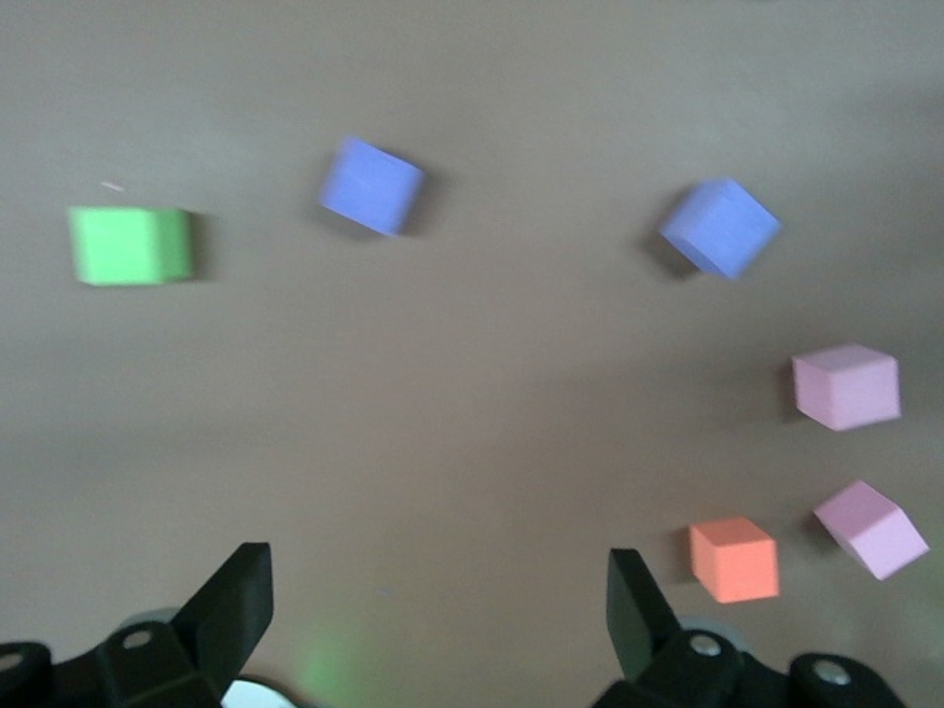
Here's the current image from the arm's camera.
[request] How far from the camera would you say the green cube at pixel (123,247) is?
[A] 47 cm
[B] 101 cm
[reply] A
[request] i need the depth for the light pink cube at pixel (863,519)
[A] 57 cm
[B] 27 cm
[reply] A
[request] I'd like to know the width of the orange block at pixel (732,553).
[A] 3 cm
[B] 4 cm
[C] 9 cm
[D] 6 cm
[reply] C
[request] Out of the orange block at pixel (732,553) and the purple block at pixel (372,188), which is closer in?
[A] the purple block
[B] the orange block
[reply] A
